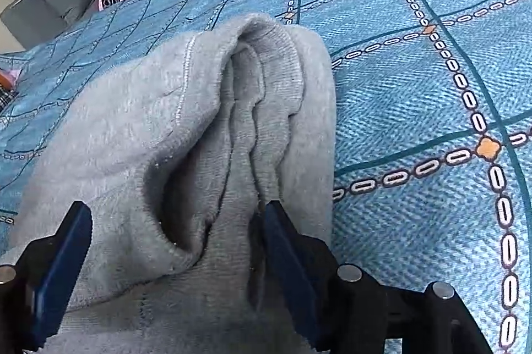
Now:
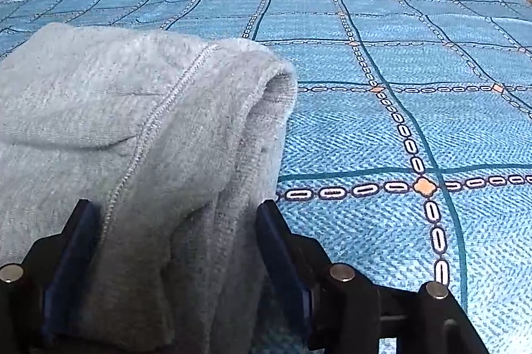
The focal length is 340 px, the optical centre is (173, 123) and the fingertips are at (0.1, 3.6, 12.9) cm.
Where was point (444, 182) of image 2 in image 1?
[508, 136]
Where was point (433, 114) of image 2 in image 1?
[489, 47]
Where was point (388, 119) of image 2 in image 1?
[443, 70]
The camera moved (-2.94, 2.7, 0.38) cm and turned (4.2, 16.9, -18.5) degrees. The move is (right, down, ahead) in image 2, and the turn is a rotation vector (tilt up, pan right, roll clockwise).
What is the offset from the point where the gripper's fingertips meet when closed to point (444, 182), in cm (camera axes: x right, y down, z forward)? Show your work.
In image 1: (508, 136)
Lens distortion: too large to triangulate
Depth by eye: about 12.8 cm
Right of the camera: about 13.6 cm
Down from the camera: about 3.0 cm
Offset = (right, down, depth) - fingertips = (13.6, 3.0, 12.8) - (0.1, 3.6, 12.9) = (13.5, -0.6, -0.1) cm
Would the fingertips close on that exact spot? no
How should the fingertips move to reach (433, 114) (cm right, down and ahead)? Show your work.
In image 1: (489, 47)
Lens distortion: too large to triangulate
Depth by eye: about 18.0 cm
Right of the camera: about 17.6 cm
Down from the camera: about -0.6 cm
Offset = (right, down, depth) - fingertips = (17.6, -0.6, 18.0) - (0.1, 3.6, 12.9) = (17.5, -4.2, 5.1) cm
Would the fingertips close on that exact spot? no
